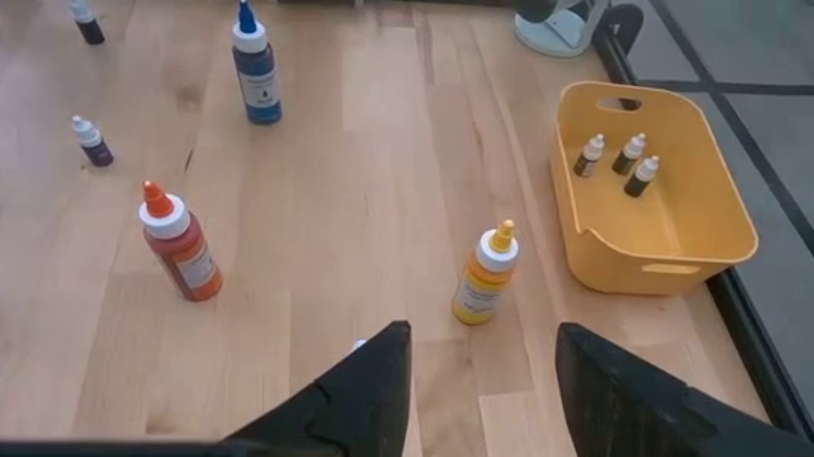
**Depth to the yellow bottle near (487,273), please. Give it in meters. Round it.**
Close to 0.34 m.

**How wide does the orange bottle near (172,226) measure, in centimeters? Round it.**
3 cm or so.

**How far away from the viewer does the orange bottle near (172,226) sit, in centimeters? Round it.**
About 31 cm from the camera.

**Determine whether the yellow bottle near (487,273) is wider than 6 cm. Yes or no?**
No

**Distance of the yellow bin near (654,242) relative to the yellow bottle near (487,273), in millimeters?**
The distance is about 225 mm.

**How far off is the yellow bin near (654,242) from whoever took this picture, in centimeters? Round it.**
It's about 48 cm away.

